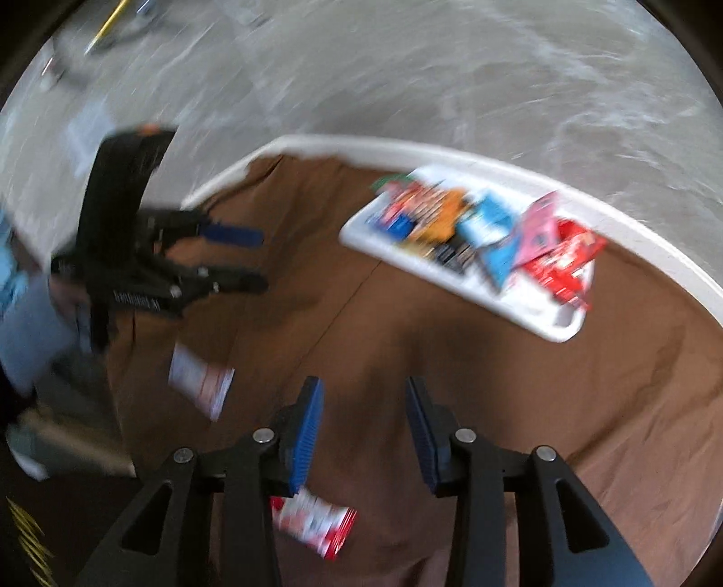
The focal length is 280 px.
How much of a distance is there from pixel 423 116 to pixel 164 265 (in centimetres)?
39.8

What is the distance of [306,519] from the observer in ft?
0.531

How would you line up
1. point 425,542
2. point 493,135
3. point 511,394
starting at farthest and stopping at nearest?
point 493,135, point 511,394, point 425,542

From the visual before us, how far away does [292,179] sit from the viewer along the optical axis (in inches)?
19.33

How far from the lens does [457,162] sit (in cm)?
35.7

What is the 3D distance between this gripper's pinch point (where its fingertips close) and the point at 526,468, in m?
0.084

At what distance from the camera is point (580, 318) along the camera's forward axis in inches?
7.74

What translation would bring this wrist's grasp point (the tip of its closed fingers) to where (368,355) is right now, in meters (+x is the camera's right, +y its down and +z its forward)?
(0.005, 0.005, 0.126)

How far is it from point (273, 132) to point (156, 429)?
0.666 m

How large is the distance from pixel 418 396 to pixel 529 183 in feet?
1.174

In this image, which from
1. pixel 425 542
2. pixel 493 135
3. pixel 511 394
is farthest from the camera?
pixel 493 135

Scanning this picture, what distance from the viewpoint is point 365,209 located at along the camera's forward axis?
0.335 m

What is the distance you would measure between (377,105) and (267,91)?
314 millimetres

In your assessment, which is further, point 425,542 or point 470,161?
point 470,161

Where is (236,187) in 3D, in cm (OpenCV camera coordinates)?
(-27.5, -27.0, 51.6)

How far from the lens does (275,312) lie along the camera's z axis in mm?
306

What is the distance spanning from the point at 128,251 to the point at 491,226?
0.989ft

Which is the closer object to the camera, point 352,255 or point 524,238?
point 524,238

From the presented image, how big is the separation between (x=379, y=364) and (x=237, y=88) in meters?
0.648

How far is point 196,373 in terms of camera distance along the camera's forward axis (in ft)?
0.891

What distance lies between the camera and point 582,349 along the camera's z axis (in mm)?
207

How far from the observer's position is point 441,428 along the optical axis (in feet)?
0.255

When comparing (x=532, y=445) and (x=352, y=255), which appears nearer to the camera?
(x=532, y=445)

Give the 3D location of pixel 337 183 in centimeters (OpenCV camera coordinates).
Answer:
(-4.4, -22.6, 45.2)

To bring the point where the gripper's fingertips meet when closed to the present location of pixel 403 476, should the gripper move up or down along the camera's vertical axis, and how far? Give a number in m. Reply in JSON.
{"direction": "down", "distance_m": 0.092}

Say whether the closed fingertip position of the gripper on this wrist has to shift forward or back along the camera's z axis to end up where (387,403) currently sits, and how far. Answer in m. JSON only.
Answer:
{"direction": "forward", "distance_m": 0.096}

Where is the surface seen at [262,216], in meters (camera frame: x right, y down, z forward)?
(-0.174, -0.164, 0.438)
